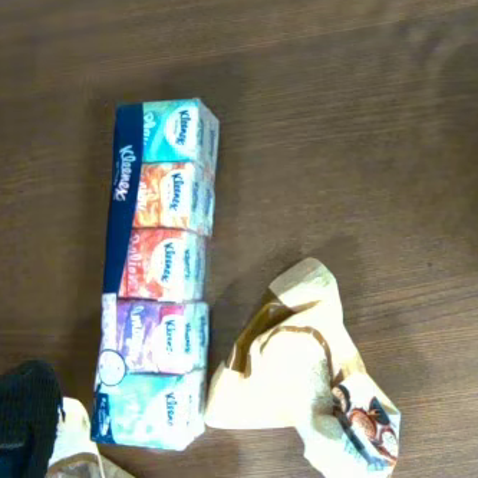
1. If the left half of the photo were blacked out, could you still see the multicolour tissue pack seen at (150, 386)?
no
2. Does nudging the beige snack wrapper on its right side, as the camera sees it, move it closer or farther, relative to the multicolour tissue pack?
closer
